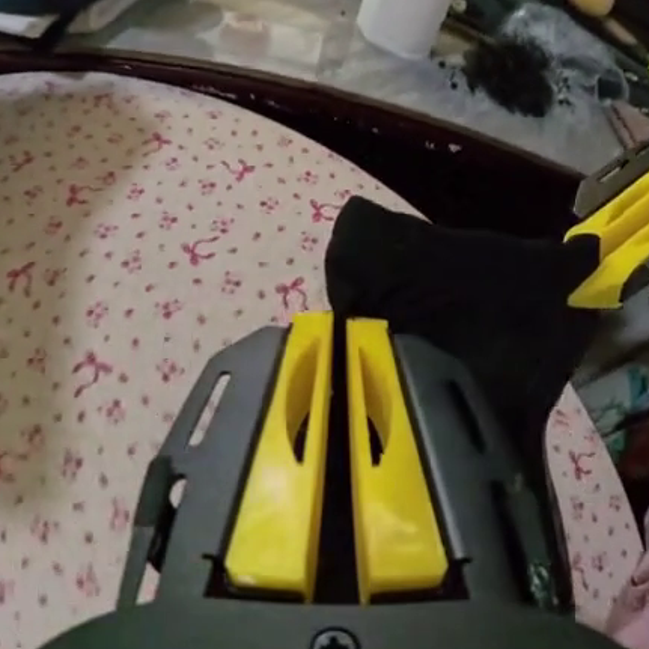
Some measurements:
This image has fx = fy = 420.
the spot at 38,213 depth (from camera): 40 cm
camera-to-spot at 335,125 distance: 56 cm
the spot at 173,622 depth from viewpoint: 5 cm
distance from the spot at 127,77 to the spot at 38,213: 27 cm
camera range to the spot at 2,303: 35 cm
